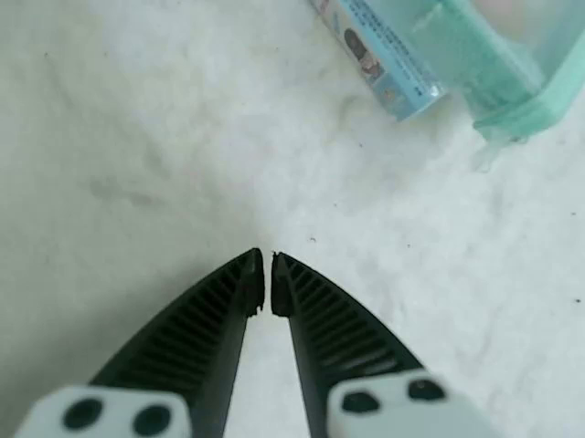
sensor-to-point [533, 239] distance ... 15.1cm
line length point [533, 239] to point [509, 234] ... 0.9cm
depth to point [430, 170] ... 14.8cm
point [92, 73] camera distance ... 13.6cm
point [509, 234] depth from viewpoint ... 15.0cm
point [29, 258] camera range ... 12.8cm
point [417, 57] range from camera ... 13.1cm
